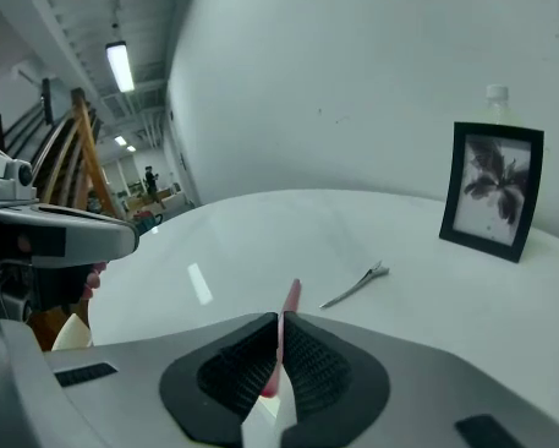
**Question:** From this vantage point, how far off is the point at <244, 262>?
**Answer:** 26.7 cm

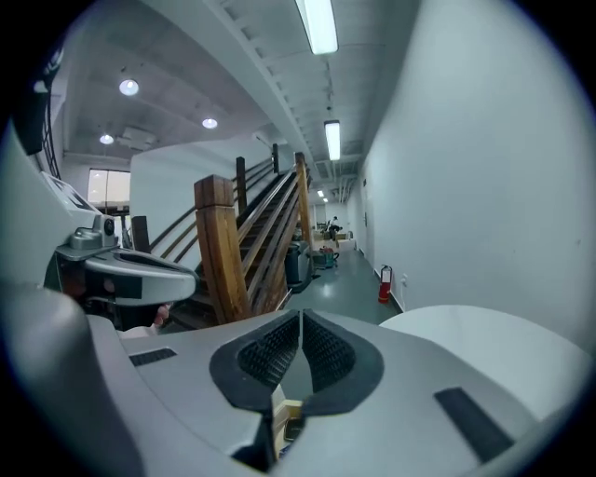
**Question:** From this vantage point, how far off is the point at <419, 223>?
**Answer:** 93.9 cm

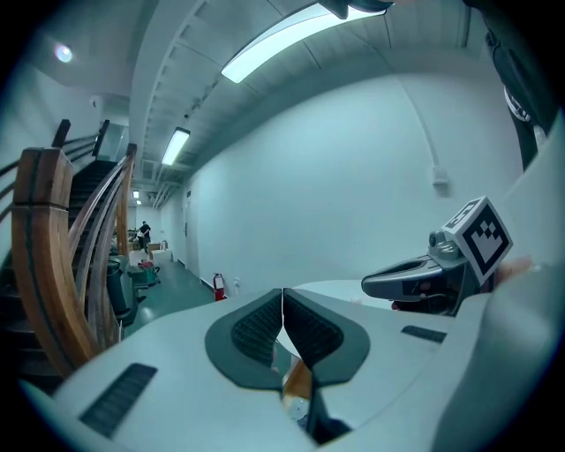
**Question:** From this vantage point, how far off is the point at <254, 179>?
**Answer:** 134.8 cm

